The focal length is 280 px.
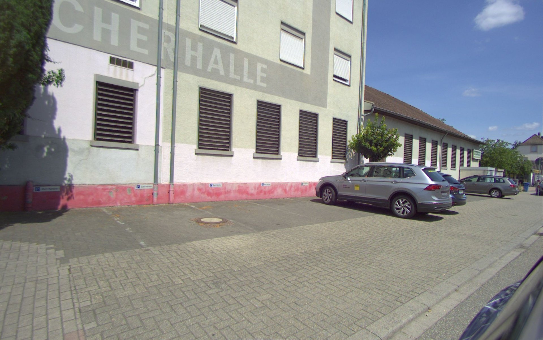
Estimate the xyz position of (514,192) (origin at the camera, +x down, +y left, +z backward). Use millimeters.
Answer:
(1618, -16255, -18539)

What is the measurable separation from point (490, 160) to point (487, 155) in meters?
0.69

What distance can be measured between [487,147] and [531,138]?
43577mm

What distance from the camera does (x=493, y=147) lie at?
36867 mm

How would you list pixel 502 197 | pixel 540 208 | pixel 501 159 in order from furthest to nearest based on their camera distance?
1. pixel 501 159
2. pixel 502 197
3. pixel 540 208

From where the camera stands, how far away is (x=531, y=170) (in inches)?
1595

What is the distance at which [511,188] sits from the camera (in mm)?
18655

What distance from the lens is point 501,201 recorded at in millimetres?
15996

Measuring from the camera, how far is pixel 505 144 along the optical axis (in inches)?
1669

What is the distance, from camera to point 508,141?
35968 millimetres

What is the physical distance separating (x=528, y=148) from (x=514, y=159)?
140 feet

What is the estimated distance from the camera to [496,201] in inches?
634

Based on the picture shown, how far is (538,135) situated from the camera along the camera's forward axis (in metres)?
64.8

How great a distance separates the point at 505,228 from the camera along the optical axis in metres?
8.09

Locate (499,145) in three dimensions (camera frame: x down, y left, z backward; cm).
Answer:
(-262, -3009, -3656)

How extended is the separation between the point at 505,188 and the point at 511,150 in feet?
71.8

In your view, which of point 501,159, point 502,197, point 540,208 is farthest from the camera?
point 501,159

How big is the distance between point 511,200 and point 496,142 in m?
26.5

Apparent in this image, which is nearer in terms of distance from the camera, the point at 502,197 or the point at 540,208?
the point at 540,208

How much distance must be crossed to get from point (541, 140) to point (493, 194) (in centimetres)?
6159

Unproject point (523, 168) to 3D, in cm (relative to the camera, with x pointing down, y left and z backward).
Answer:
(20, -3682, -4051)

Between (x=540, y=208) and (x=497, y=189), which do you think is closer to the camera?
(x=540, y=208)
